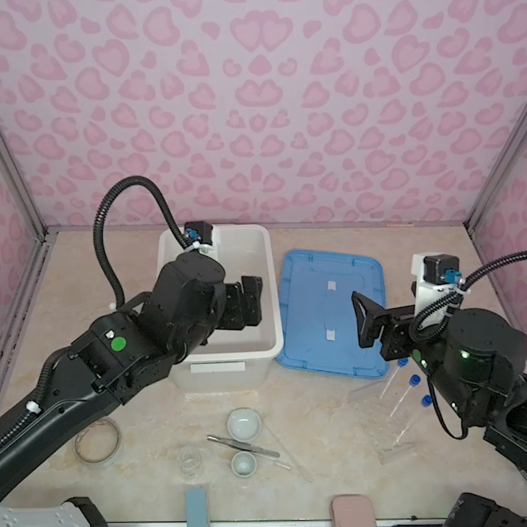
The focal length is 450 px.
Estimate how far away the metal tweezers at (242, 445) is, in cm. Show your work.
Opposite edges: (205, 436), (279, 454)
Actual size ≈ 14.4 cm
Apparent size = √((279 − 205)² + (454 − 436)²) = 76 px
Depth = focal length × actual size / apparent size = 450 × 14.4 / 76 = 85.3 cm
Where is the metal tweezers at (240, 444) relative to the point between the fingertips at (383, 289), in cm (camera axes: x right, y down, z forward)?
-20.3, 30.4, 20.3
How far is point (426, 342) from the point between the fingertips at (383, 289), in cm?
12.6
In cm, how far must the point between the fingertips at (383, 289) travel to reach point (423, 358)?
13.8
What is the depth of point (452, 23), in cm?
87.4
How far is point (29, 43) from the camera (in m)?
0.897
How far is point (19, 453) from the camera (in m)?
0.410
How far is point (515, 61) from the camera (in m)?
0.927
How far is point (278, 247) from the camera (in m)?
1.198
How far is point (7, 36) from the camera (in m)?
0.883
